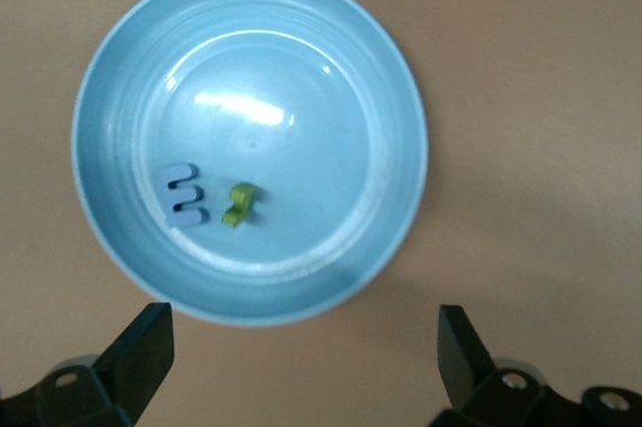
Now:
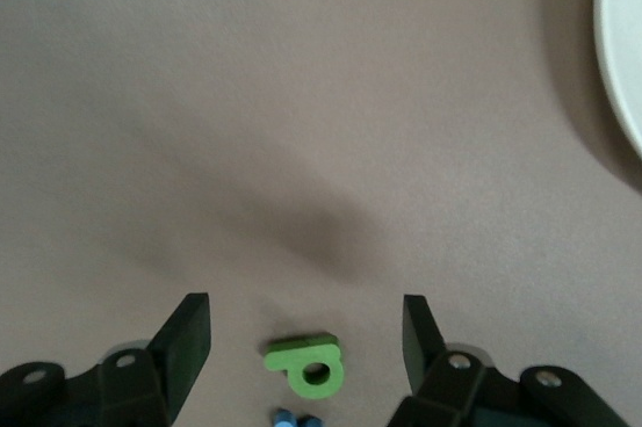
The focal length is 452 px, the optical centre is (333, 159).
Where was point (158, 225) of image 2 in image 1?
out of view
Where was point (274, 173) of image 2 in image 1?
out of view
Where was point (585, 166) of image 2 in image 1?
out of view
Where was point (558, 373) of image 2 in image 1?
on the gripper
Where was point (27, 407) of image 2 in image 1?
on the gripper
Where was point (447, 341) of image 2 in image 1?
on the gripper
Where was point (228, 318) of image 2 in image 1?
out of view
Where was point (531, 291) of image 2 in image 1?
out of view
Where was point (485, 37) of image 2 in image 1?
out of view
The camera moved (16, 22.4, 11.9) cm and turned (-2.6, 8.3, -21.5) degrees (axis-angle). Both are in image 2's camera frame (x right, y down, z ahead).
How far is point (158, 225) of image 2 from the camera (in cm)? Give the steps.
Same point in image 1: out of view, so can't triangulate
Estimated depth: about 18.4 cm
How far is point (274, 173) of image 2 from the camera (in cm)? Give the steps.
Same point in image 1: out of view, so can't triangulate
Estimated depth: about 18.4 cm
